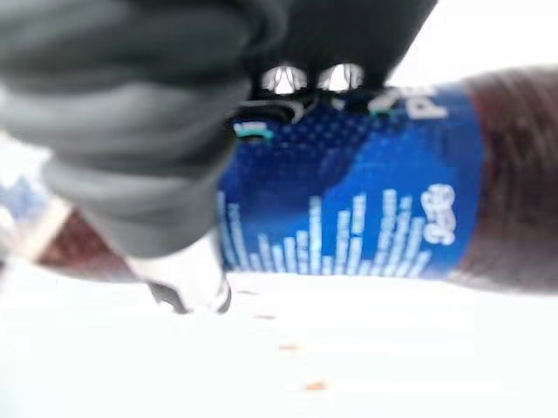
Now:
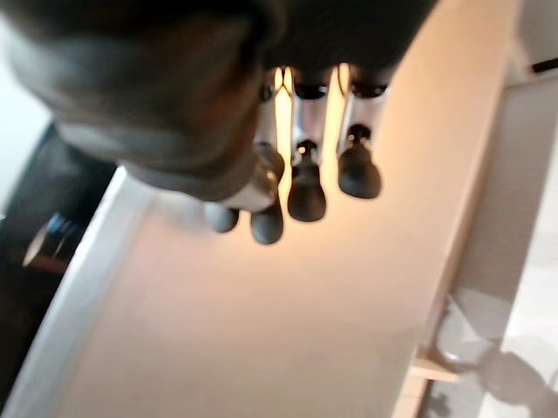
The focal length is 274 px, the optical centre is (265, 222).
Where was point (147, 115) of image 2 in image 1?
on the gripper
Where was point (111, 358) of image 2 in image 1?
out of view
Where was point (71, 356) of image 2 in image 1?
out of view
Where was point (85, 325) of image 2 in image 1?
out of view
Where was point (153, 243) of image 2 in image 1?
out of view
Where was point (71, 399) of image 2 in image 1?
out of view
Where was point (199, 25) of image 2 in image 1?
on the gripper
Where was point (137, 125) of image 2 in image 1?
on the gripper
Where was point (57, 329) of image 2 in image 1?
out of view
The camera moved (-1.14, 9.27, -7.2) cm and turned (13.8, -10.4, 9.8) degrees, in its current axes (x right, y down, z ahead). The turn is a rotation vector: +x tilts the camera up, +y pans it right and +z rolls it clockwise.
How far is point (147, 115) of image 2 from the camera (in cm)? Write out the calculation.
Same point in image 1: it moves with the camera, so can't triangulate
Estimated depth ≈ 4.2 cm
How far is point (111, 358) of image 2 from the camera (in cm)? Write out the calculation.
Same point in image 1: out of view, so can't triangulate
Estimated depth ≈ 14.5 cm
